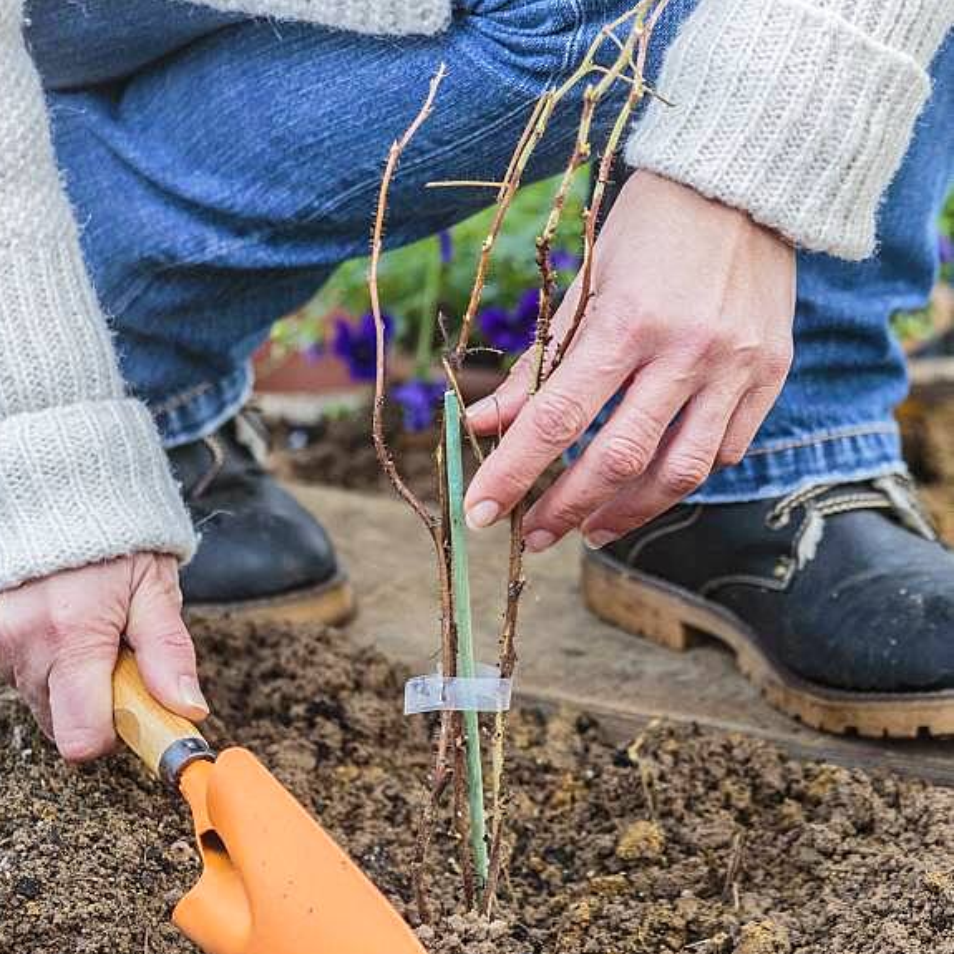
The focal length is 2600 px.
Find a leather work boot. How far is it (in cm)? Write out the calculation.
Pixel: (254, 533)
Opposite edges: (198, 442), (306, 619)
Apparent size = sqrt((306 - 198)^2 + (619 - 442)^2) = 207 px
Physical size ≈ 12.0 cm
Distance = focal length * physical size / apparent size = 2600 * 12.0 / 207 = 150.7 cm
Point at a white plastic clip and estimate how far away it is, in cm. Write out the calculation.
Pixel: (458, 694)
Opposite edges: (403, 696), (510, 691)
Apparent size = sqrt((510 - 403)^2 + (696 - 691)^2) = 107 px
Physical size ≈ 4.4 cm
Distance = focal length * physical size / apparent size = 2600 * 4.4 / 107 = 106.9 cm
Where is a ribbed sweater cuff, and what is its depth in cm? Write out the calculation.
Pixel: (783, 115)
Opposite edges: (671, 48), (890, 175)
Apparent size = sqrt((890 - 671)^2 + (175 - 48)^2) = 253 px
Physical size ≈ 10.7 cm
Distance = focal length * physical size / apparent size = 2600 * 10.7 / 253 = 110.0 cm
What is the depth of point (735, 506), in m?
1.430
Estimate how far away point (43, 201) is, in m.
1.184
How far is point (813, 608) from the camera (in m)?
1.365
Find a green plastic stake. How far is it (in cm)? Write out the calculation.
Pixel: (463, 634)
Opposite edges: (448, 390), (483, 888)
Apparent size = sqrt((483 - 448)^2 + (888 - 390)^2) = 499 px
Physical size ≈ 20.6 cm
Distance = focal length * physical size / apparent size = 2600 * 20.6 / 499 = 107.3 cm
